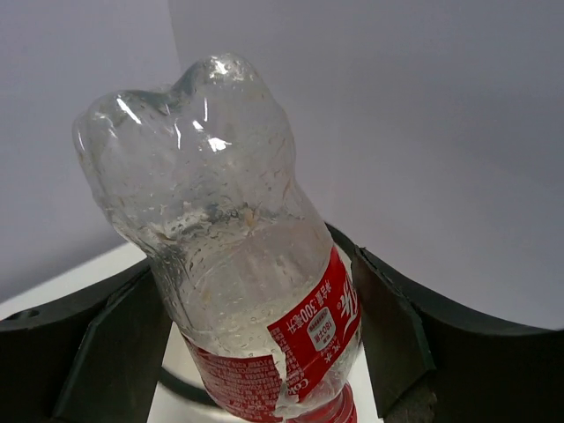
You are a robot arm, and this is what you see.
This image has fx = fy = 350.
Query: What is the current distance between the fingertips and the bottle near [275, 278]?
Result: roughly 2.0 inches
